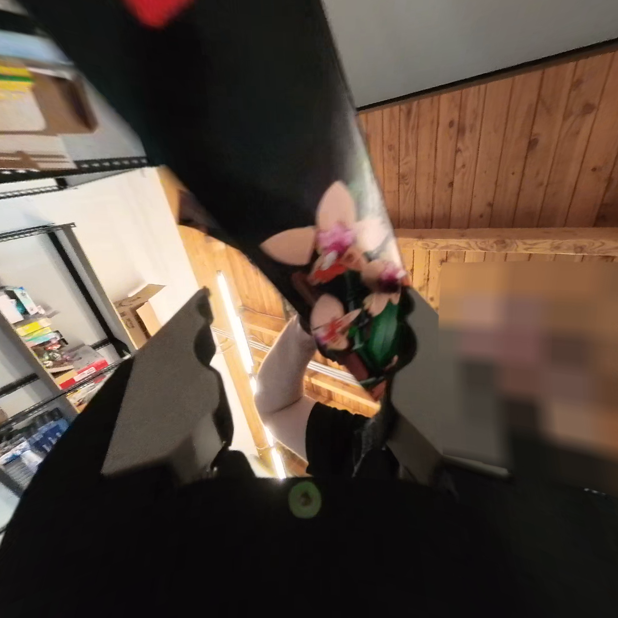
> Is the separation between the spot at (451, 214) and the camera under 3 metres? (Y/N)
Y
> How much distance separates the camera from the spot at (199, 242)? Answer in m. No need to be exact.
3.5
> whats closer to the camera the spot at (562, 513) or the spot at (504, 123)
spot at (562, 513)
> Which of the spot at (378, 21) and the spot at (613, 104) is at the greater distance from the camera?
spot at (613, 104)
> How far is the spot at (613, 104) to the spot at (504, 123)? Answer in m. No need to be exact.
0.5
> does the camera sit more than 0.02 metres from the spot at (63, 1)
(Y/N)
Y
